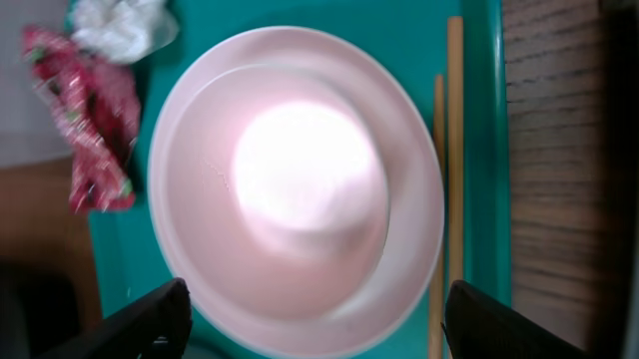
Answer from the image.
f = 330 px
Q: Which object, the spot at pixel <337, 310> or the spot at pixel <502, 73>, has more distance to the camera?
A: the spot at pixel <337, 310>
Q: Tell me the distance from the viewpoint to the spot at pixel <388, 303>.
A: 16.8cm
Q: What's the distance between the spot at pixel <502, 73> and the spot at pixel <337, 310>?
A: 14.3cm
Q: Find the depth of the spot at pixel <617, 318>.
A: 14.2cm
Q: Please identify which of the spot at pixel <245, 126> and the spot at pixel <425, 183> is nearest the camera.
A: the spot at pixel <425, 183>
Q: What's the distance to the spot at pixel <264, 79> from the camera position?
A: 17.1cm
